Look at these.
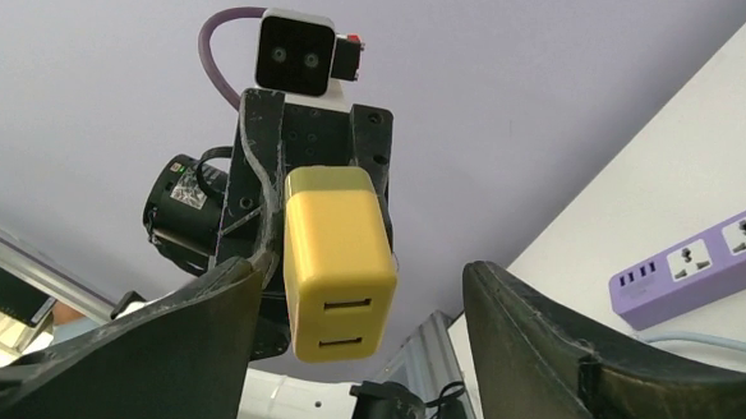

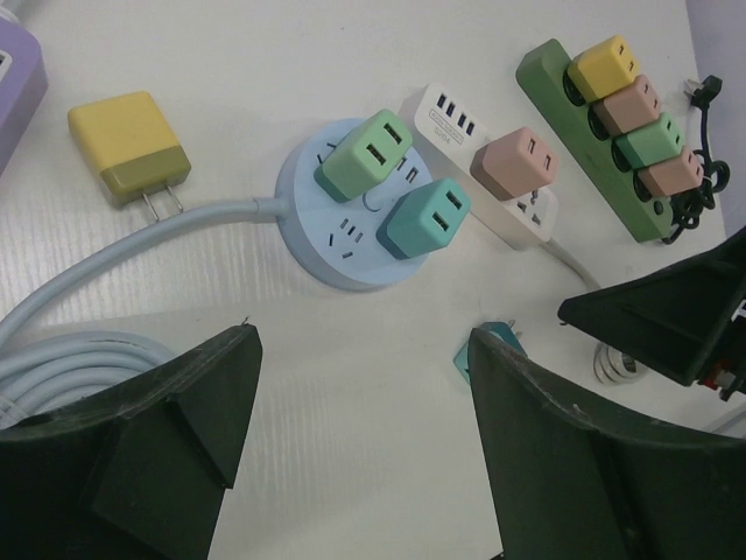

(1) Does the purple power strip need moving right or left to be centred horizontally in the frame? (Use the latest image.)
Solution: Right
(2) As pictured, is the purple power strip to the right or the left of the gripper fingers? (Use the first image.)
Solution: Right
